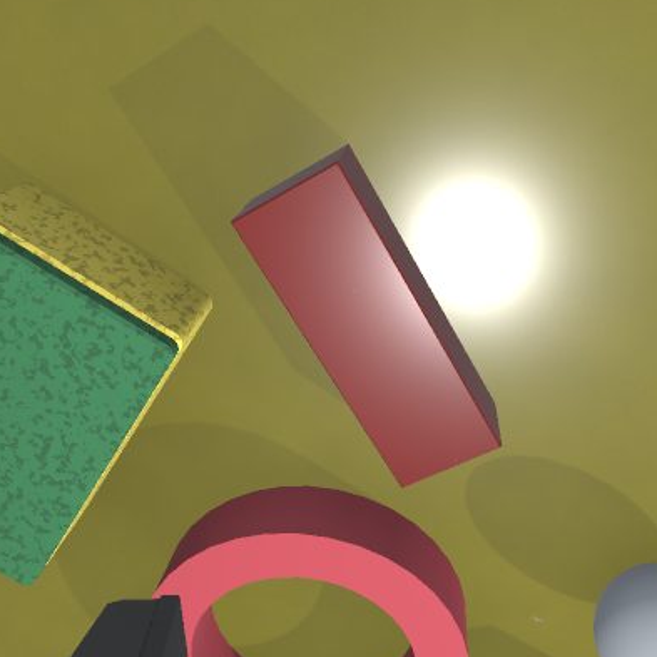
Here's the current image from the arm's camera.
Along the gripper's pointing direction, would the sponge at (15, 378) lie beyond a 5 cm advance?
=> Yep
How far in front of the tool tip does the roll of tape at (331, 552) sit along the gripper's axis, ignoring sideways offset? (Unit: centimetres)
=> Estimated 11.3 cm.
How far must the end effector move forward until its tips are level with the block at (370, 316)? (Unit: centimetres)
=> 11.2 cm more.
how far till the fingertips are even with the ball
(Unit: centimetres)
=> Estimated 9.1 cm.
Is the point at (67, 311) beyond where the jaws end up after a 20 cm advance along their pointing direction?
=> Nope
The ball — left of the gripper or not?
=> Nope
